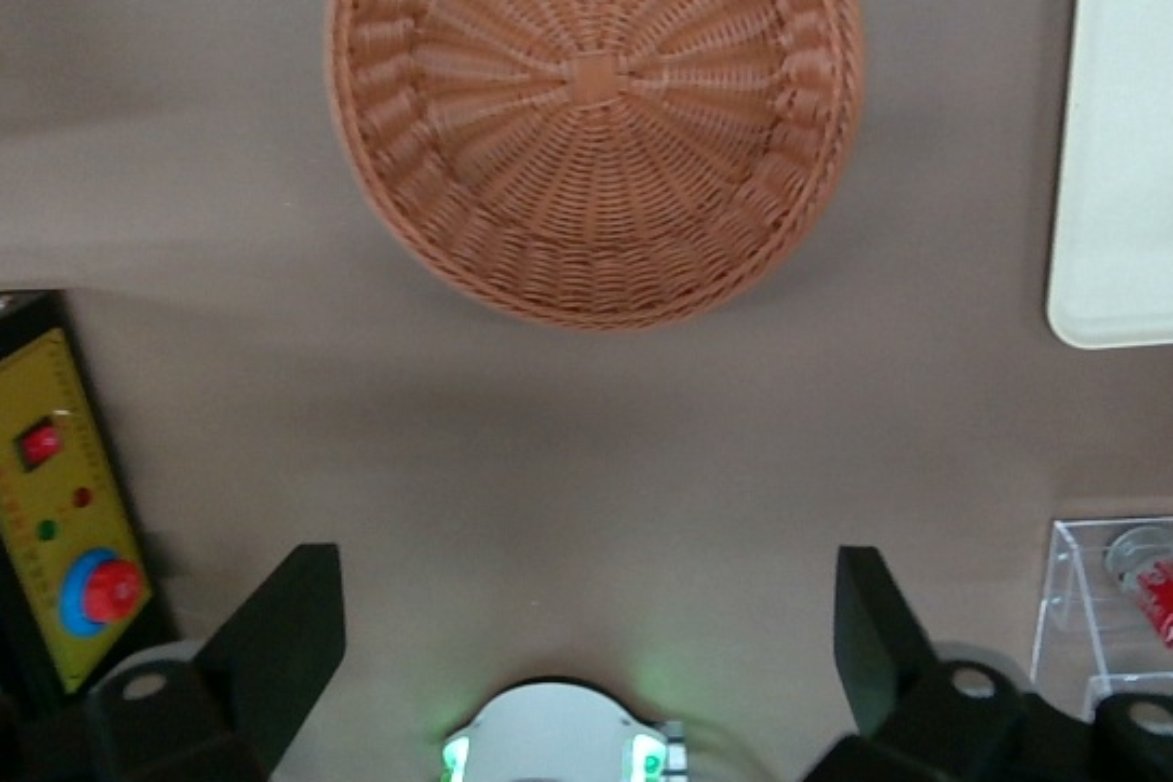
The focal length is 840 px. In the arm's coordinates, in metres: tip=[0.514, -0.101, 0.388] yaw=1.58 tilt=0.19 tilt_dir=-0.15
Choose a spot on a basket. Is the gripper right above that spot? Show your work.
Basket: pixel (595, 57)
Spot straight below the gripper: (652, 165)
Offset right in the image ≈ -0.032 m
Offset up in the image ≈ 0.064 m
Image right, in the arm's axes = (cos(yaw), sin(yaw)) = (cos(1.58), sin(1.58)) = (-0.009, 1.000)
Image up, in the arm's axes = (-sin(yaw), cos(yaw)) = (-1.000, -0.009)
Move = offset right · image right + offset up · image up = -0.032 · (-0.009, 1.000) + 0.064 · (-1.000, -0.009) = (-0.064, -0.033) m
Target = tip + move = (0.514, -0.101) + (-0.064, -0.033) = (0.450, -0.134) m
Distance to move = √((-0.064)² + (-0.033)²) = 0.072 m
Lined up (within 0.02 m)? 0.072 ≥ 0.02, so no
